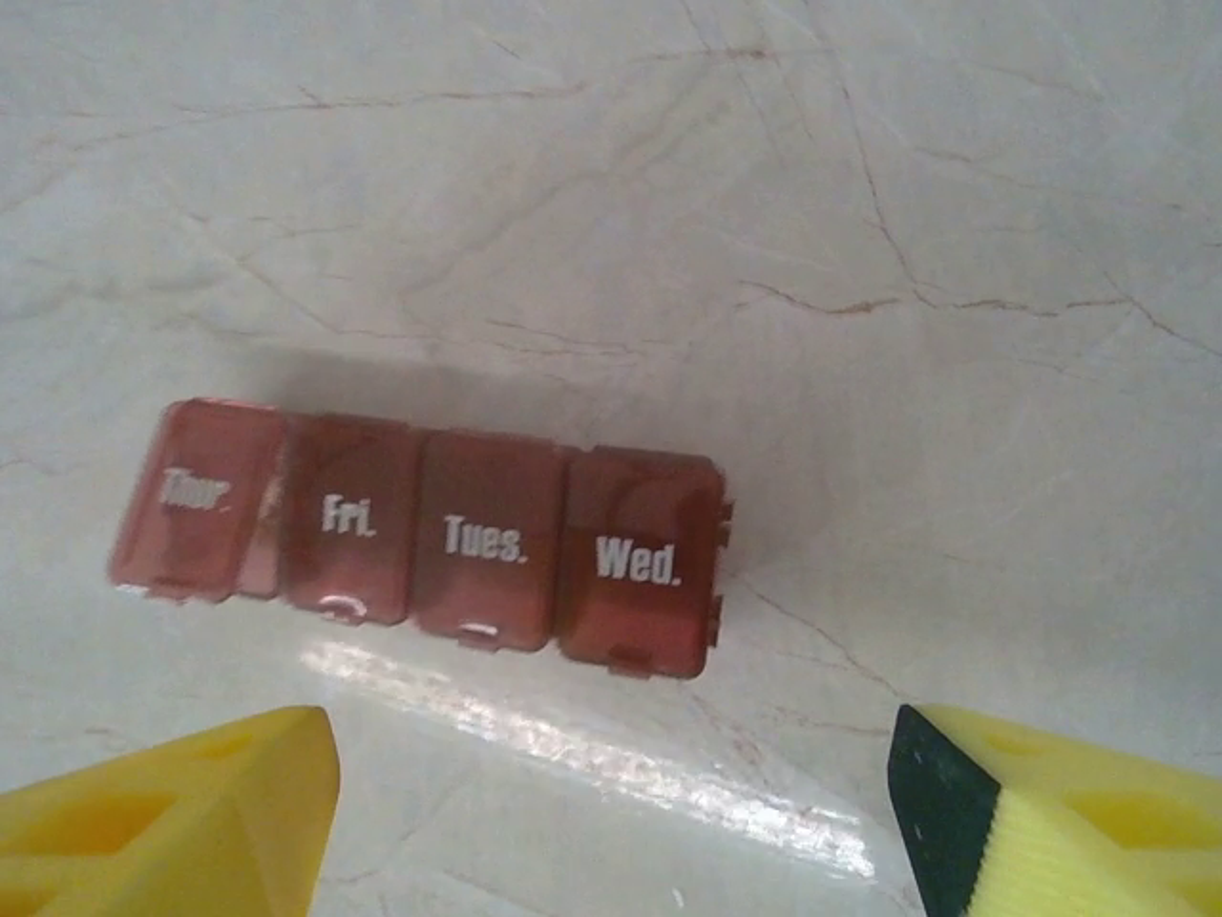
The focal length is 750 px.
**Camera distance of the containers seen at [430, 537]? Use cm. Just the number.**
14.0

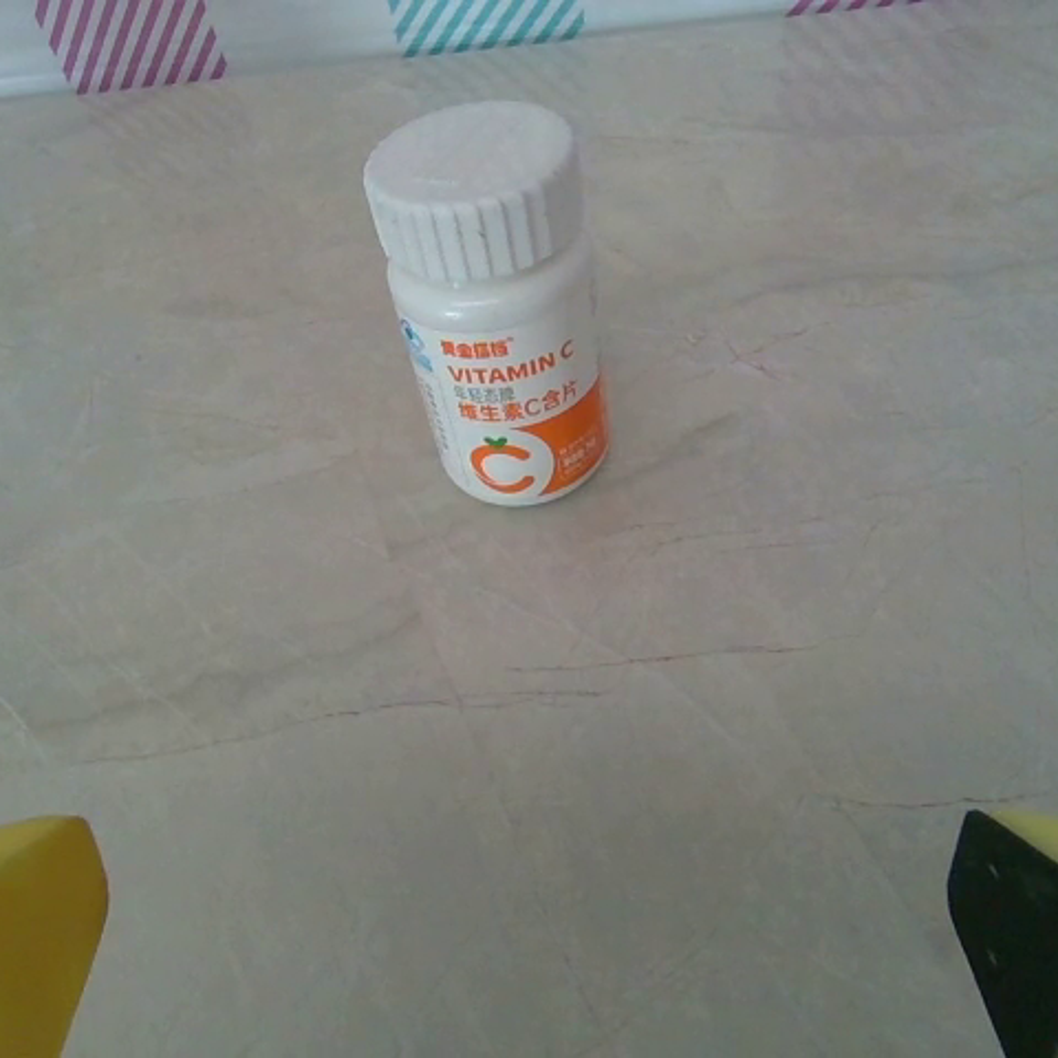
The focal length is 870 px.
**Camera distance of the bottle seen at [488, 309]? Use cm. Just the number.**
16.8

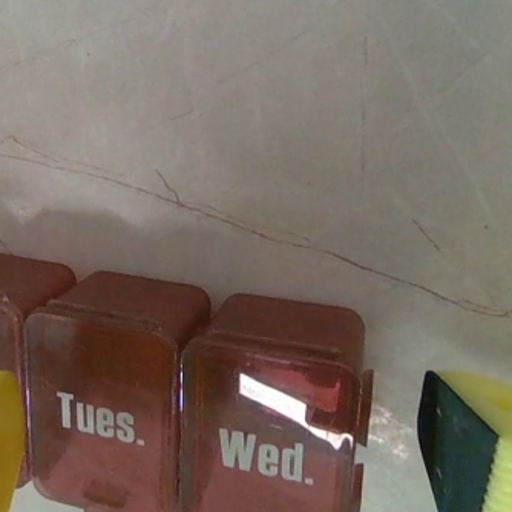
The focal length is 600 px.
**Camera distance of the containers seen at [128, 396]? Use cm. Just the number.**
9.9

